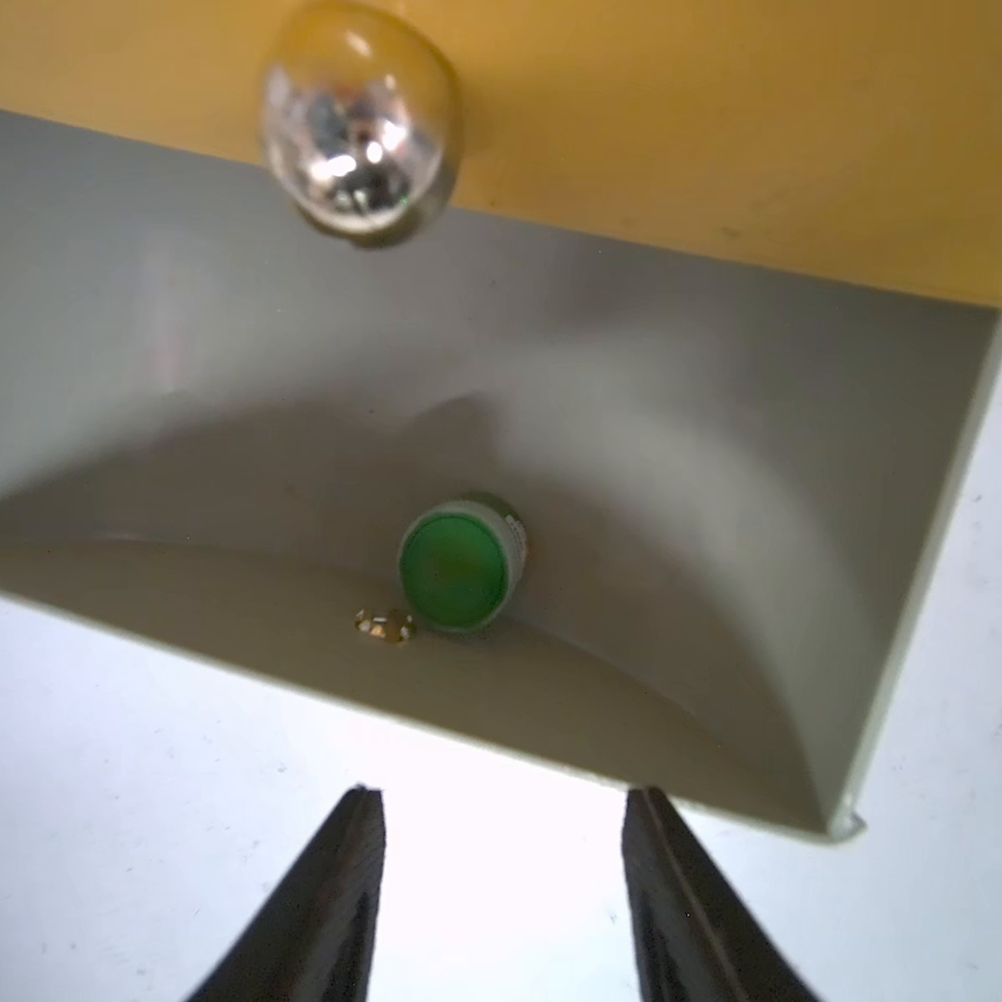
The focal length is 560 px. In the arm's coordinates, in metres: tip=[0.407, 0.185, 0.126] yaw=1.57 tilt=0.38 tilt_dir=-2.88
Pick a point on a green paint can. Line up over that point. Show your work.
Green paint can: pixel (464, 544)
Where the gripper would land: (533, 610)
Offset right in the picture ≈ -0.017 m
Offset up in the picture ≈ 0.032 m
Picture right, in the arm's axes = (cos(yaw), sin(yaw)) = (cos(1.57), sin(1.57)) = (0.001, 1.000)
Picture up, in the arm's axes = (-sin(yaw), cos(yaw)) = (-1.000, 0.001)
Move = offset right × picture right + offset up × picture up = -0.017 × (0.001, 1.000) + 0.032 × (-1.000, 0.001) = (-0.032, -0.017) m
New position = tip + move = (0.407, 0.185) + (-0.032, -0.017) = (0.375, 0.168) m
Distance to move = √((-0.032)² + (-0.017)²) = 0.036 m
Already lined up (within 0.02 m)? 0.036 ≥ 0.02, so no
